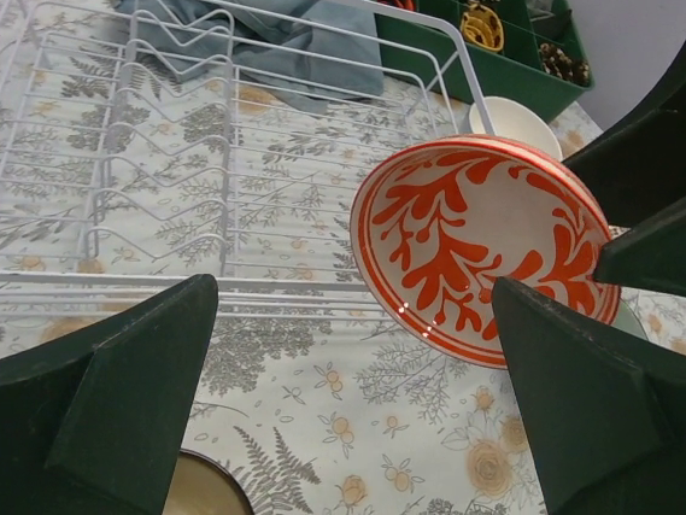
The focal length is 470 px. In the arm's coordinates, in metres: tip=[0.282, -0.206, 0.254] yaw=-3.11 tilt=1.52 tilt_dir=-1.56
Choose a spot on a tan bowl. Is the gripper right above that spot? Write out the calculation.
Tan bowl: pixel (203, 490)
Where the gripper would land: (237, 442)
Gap right in the picture: about -0.020 m
Gap up in the picture: about -0.035 m
Picture right, in the arm's axes = (cos(yaw), sin(yaw)) = (cos(-3.11), sin(-3.11)) = (-1.000, -0.032)
Picture up, in the arm's axes = (-sin(yaw), cos(yaw)) = (0.032, -1.000)
Move = gap right * picture right + gap up * picture up = -0.020 * (-1.000, -0.032) + (-0.035) * (0.032, -1.000) = (0.019, 0.036) m
New position = tip + move = (0.282, -0.206) + (0.019, 0.036) = (0.301, -0.170) m
Length of the move = sqrt(0.019^2 + 0.036^2) = 0.041 m
Lined up (within 0.02 m)? 0.041 >= 0.02, so no
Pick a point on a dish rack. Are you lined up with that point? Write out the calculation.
Dish rack: pixel (133, 180)
Where the gripper would land: (237, 442)
Gap right in the picture: about -0.120 m
Gap up in the picture: about 0.197 m
Picture right, in the arm's axes = (cos(yaw), sin(yaw)) = (cos(-3.11), sin(-3.11)) = (-1.000, -0.032)
Picture up, in the arm's axes = (-sin(yaw), cos(yaw)) = (0.032, -1.000)
Move = gap right * picture right + gap up * picture up = -0.120 * (-1.000, -0.032) + 0.197 * (0.032, -1.000) = (0.126, -0.193) m
New position = tip + move = (0.282, -0.206) + (0.126, -0.193) = (0.408, -0.399) m
Length of the move = sqrt(0.126^2 + (-0.193)^2) = 0.230 m
Lined up (within 0.02 m)? 0.230 >= 0.02, so no
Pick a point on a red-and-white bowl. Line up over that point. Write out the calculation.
Red-and-white bowl: pixel (459, 212)
Where the gripper would land: (237, 442)
Gap right in the picture: about 0.062 m
Gap up in the picture: about 0.065 m
Picture right, in the arm's axes = (cos(yaw), sin(yaw)) = (cos(-3.11), sin(-3.11)) = (-1.000, -0.032)
Picture up, in the arm's axes = (-sin(yaw), cos(yaw)) = (0.032, -1.000)
Move = gap right * picture right + gap up * picture up = 0.062 * (-1.000, -0.032) + 0.065 * (0.032, -1.000) = (-0.060, -0.067) m
New position = tip + move = (0.282, -0.206) + (-0.060, -0.067) = (0.222, -0.273) m
Length of the move = sqrt((-0.060)^2 + (-0.067)^2) = 0.090 m
Lined up to begin with (within 0.02 m)? 0.090 >= 0.02, so no
